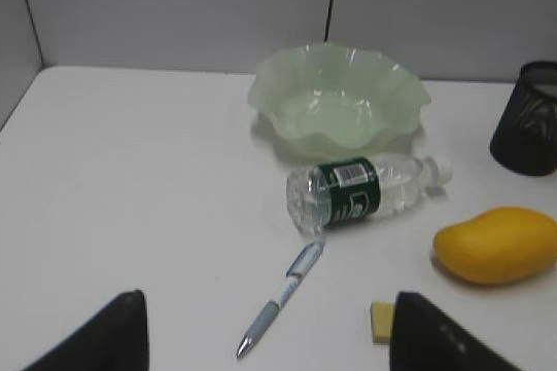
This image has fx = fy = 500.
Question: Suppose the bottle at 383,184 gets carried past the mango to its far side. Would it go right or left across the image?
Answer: right

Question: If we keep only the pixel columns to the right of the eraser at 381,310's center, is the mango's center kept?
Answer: yes

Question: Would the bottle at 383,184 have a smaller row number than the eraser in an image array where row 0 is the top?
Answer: yes

